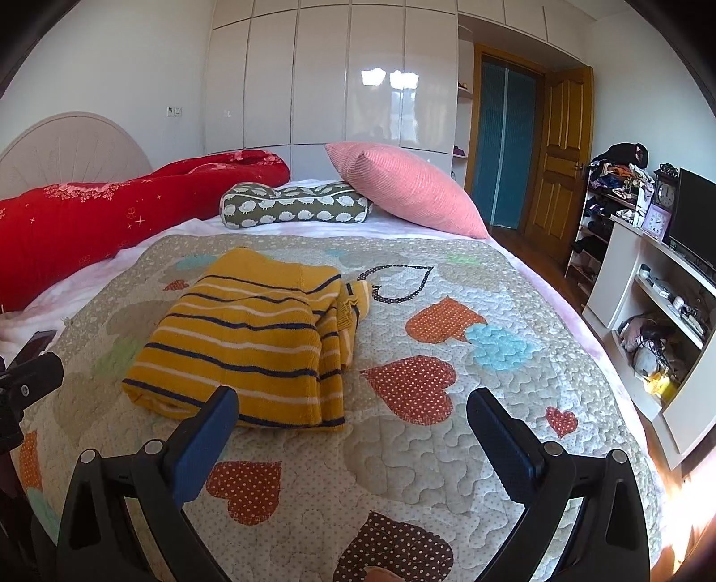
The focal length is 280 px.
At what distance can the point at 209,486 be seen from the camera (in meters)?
0.153

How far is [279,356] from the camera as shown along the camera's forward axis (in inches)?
8.31

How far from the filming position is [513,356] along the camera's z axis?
0.288 metres

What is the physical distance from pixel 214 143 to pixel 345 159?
6.506 feet

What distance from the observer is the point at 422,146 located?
5.939ft

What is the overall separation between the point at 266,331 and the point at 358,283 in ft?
0.535

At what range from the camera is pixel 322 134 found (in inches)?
71.67

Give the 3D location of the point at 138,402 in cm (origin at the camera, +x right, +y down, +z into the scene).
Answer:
(-20.5, 9.0, 19.4)

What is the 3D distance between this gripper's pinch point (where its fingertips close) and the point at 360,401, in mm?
122

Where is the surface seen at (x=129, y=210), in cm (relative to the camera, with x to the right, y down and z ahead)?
(-59.5, -26.3, 51.8)

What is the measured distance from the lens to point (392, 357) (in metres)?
0.292

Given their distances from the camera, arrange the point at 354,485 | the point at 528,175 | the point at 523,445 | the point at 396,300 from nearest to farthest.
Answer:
1. the point at 523,445
2. the point at 354,485
3. the point at 396,300
4. the point at 528,175

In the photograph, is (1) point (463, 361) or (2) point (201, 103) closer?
(1) point (463, 361)

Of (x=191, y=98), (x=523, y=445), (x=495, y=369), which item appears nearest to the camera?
(x=523, y=445)

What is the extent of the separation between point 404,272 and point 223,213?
50.1 centimetres

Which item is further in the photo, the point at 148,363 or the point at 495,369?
the point at 495,369

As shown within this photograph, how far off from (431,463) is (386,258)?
369mm

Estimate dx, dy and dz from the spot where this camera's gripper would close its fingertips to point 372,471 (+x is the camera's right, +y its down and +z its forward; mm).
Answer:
(14, 86, 52)

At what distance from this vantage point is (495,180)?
255.9 centimetres

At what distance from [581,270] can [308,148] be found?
2371 mm

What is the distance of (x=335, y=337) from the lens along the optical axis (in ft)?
0.840

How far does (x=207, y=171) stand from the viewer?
778 millimetres

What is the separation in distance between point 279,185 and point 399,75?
1.373 metres

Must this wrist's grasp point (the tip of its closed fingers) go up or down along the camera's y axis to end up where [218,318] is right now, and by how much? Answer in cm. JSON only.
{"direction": "up", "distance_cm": 2.8}

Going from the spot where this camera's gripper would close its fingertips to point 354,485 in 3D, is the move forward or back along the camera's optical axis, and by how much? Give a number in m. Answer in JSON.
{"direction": "forward", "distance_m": 0.041}

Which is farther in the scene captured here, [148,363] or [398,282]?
[398,282]

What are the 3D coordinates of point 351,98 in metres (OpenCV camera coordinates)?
(-0.011, -1.587, 1.632)
